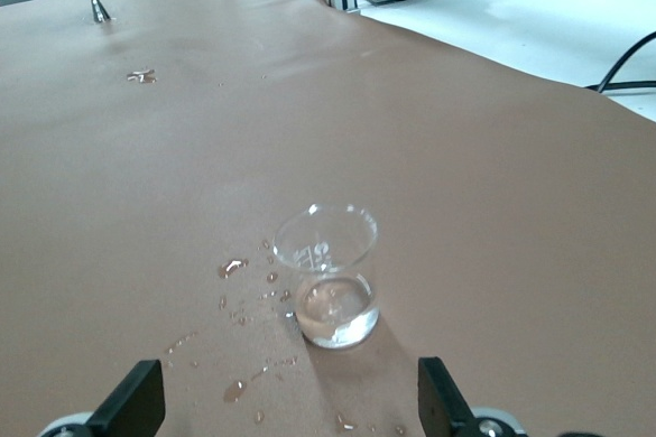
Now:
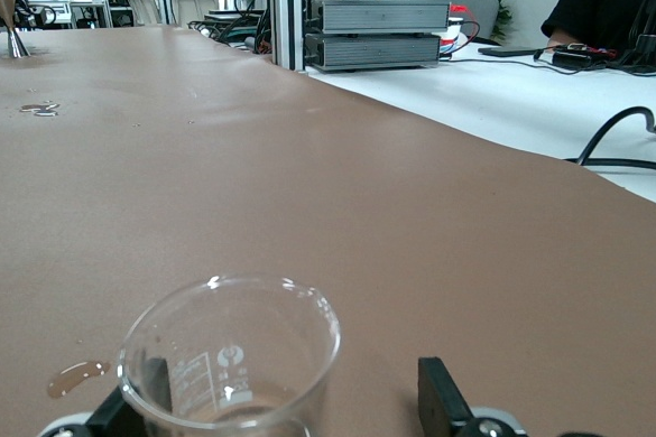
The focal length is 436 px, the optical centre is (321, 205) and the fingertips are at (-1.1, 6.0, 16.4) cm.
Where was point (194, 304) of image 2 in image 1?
[300, 222]
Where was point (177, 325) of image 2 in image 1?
[292, 233]
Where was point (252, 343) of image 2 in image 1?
[332, 241]
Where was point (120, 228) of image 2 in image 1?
[232, 175]
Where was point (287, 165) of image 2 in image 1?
[347, 112]
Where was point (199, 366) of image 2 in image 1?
[305, 254]
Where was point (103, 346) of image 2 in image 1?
[242, 251]
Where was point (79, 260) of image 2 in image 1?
[212, 200]
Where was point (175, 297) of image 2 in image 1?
[290, 220]
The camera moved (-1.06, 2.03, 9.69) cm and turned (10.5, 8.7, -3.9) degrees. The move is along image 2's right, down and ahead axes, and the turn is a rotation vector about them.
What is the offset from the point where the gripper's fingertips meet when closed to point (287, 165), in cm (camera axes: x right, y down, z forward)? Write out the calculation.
In image 1: (347, 112)
Lens distortion: small
With the camera's turn undone = (347, 112) rotated by (-10.5, -8.7, 3.9) degrees = (284, 193)
Disparity in y = 193 - 165 = 28 px
Pixels from centre = 193 - 205 = -12 px
Depth = (focal length · move down - pixels from centre · move ahead) / disparity = (436 · 2.03 - (-12) · 9.69) / 28 = (885.08 - (-116.28)) / 28 = 1001.36 / 28 = 35.8 cm
Right of the camera = (x - centre x) · depth / focal length = (287 - 321) · 35.8 / 436 = -2.8 cm
Down from the camera = (y - centre y) · depth / focal length = (165 - 205) · 35.8 / 436 = -3.3 cm
Offset = (right, down, depth) - fingertips = (-2.8, -3.3, 35.8) - (-1.1, 6.0, 16.4) = (-1.7, -9.3, 19.4) cm
If I closed now, would that point be between the fingertips? no
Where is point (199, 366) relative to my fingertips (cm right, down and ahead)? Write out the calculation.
In image 1: (305, 254)
Lens distortion: small, but the point shifts too little to triangulate reliably
Depth ≈ 16.7 cm
Right of the camera = (x - centre x) · depth / focal length = (199 - 321) · 16.7 / 436 = -4.7 cm
Down from the camera = (y - centre y) · depth / focal length = (366 - 205) · 16.7 / 436 = 6.2 cm
Offset = (right, down, depth) - fingertips = (-4.7, 6.2, 16.7) - (-1.1, 6.0, 16.4) = (-3.6, 0.2, 0.3) cm
If I closed now, would that point be between the fingertips? maybe
